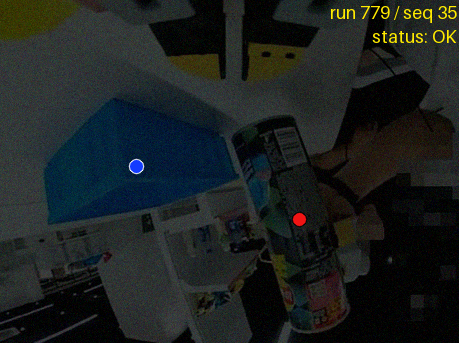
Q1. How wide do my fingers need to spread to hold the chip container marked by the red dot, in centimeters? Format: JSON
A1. {"value_cm": 5.7}

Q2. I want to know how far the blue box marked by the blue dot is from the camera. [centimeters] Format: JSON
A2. {"value_cm": 16.3}

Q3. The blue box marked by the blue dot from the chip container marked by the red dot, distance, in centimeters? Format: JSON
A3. {"value_cm": 13.7}

